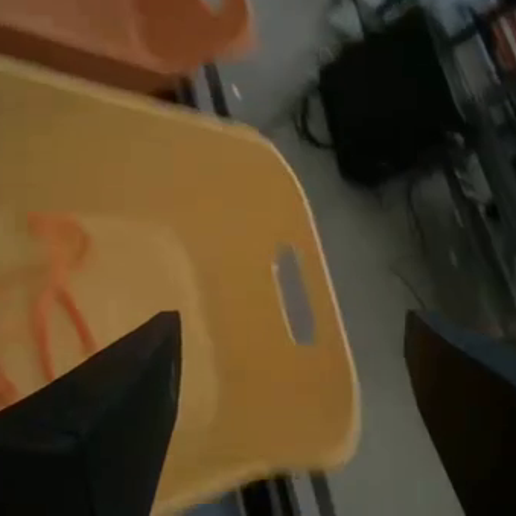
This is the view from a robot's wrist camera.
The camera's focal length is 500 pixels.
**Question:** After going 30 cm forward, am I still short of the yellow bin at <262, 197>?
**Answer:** nope

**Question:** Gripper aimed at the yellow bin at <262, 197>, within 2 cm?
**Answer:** yep

